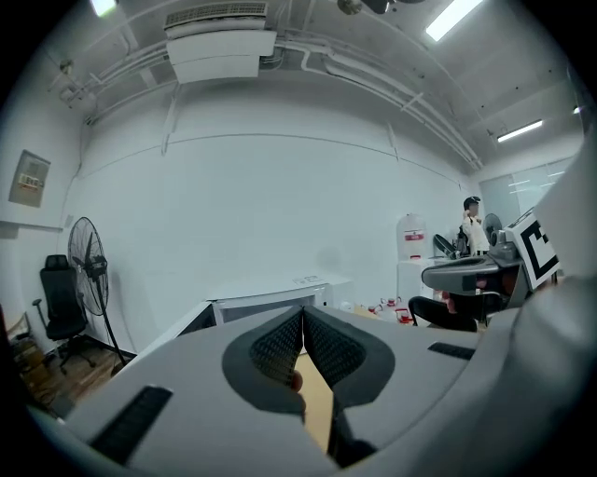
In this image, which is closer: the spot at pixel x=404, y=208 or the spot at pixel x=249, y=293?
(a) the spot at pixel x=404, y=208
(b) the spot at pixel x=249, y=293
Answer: b
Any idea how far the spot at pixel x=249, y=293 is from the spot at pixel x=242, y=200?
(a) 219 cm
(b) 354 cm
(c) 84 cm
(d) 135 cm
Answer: c
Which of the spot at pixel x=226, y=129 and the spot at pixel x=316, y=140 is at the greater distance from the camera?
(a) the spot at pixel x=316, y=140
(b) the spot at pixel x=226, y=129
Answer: a
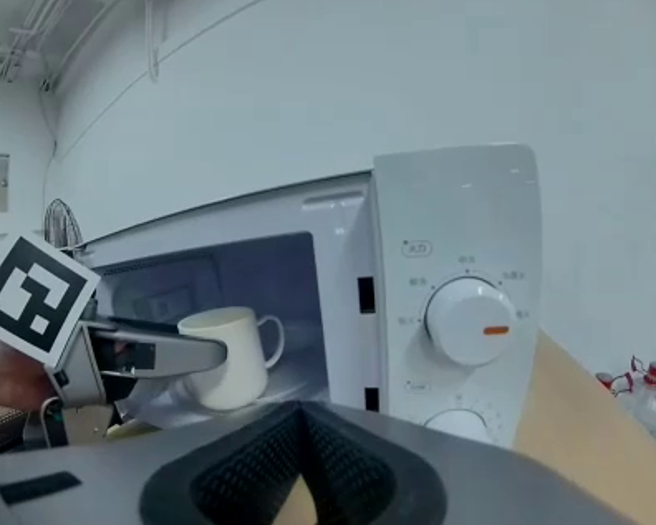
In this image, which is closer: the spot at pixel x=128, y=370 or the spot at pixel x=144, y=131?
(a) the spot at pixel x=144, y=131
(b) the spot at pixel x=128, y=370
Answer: b
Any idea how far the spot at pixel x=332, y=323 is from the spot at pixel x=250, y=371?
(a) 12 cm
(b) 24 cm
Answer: a
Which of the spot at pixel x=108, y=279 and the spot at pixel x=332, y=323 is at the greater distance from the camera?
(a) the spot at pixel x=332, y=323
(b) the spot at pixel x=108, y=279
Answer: b
